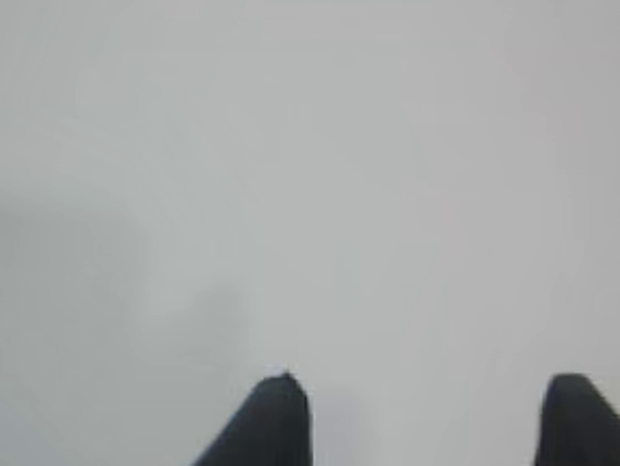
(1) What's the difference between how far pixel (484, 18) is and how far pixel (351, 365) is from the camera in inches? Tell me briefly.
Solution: Around 4.0 inches deeper.
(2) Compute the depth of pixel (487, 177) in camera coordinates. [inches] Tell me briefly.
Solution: Close to 17.5 inches.
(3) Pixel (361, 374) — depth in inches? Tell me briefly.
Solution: Maybe 15.6 inches.
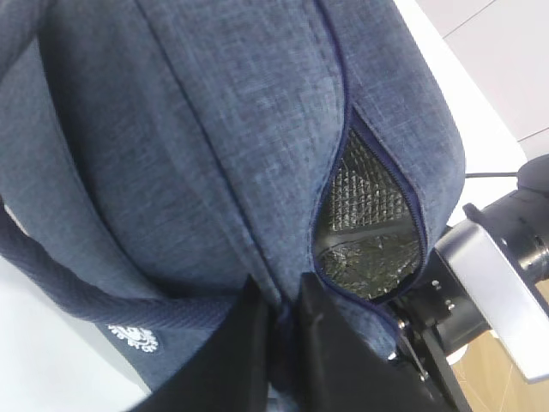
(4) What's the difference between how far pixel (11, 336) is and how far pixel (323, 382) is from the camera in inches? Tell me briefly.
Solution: Around 5.8 inches deeper.
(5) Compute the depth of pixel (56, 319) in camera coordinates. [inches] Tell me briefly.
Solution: Close to 9.0 inches.
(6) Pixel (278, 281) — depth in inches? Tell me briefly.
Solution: Maybe 3.6 inches.
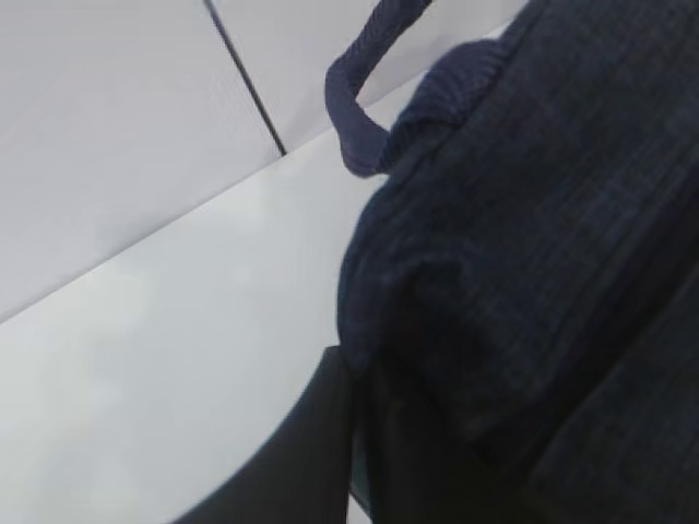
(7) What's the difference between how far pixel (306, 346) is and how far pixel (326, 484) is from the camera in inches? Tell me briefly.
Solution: Around 8.6 inches deeper.
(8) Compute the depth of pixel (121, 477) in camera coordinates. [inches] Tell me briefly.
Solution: Close to 10.8 inches.
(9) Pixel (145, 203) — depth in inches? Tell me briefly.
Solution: Maybe 14.4 inches.
